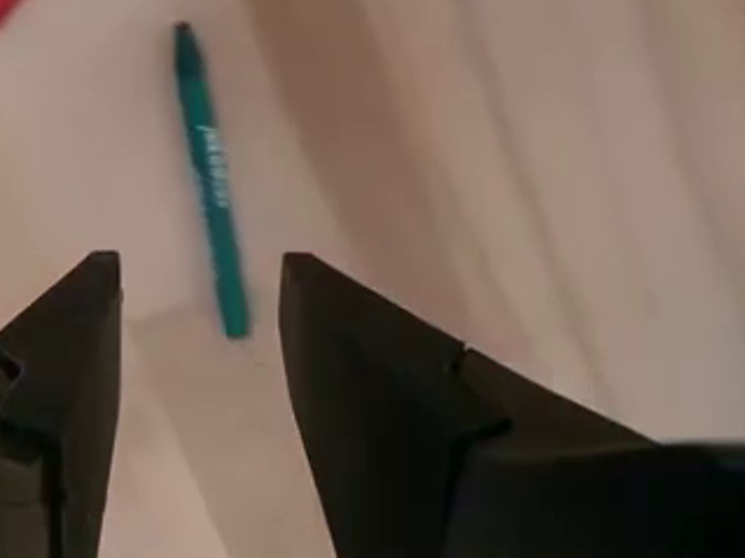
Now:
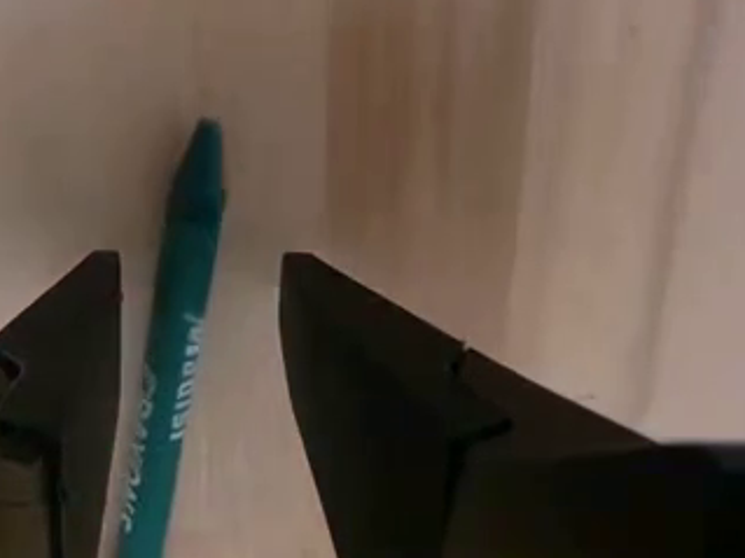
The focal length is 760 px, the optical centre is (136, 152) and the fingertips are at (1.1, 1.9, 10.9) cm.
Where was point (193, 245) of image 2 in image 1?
[195, 91]
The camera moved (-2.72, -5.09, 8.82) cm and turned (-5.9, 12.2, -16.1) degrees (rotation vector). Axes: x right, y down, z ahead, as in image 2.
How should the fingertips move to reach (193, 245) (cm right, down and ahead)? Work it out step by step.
Same point in image 1: (195, 91)
Lens distortion: small
Corrected for the turn = (195, 91) rotated by (5.9, -12.2, 16.1) degrees = (60, 8)
Parallax in y = 8 - 245 = -237 px
Pixels from centre = 8 - 152 = -144 px
Depth = (focal length * move down - pixels from centre * move ahead) / parallax = (760 * (-5.09) - (-144) * 8.82) / (-237) = (-3868.4 - (-1270.08)) / (-237) = -2598.32 / (-237) = 11.0 cm
Right of the camera = (x - centre x) * depth / focal length = (193 - 136) * 11.0 / 760 = 0.8 cm
Down from the camera = (y - centre y) * depth / focal length = (245 - 152) * 11.0 / 760 = 1.3 cm
From the fingertips = (right, down, depth) - fingertips = (0.8, 1.3, 11.0) - (1.1, 1.9, 10.9) = (-0.3, -0.6, 0.1) cm
Between the fingers? yes
